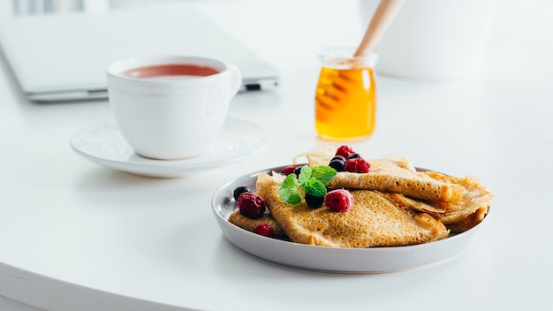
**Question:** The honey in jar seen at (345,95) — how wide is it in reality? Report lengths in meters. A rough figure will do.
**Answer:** 0.06

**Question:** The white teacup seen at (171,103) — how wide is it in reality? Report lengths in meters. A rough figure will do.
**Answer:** 0.10

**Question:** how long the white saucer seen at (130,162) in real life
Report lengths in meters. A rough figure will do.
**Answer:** 0.16

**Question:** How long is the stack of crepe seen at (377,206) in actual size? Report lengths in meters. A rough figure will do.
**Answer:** 0.18

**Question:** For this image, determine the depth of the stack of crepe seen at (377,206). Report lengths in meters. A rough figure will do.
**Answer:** 0.76

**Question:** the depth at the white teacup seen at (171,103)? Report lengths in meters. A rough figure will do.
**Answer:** 0.91

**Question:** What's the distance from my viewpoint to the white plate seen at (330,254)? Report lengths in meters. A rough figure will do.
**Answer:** 0.72

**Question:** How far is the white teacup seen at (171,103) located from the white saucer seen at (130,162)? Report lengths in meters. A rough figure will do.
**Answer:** 0.06

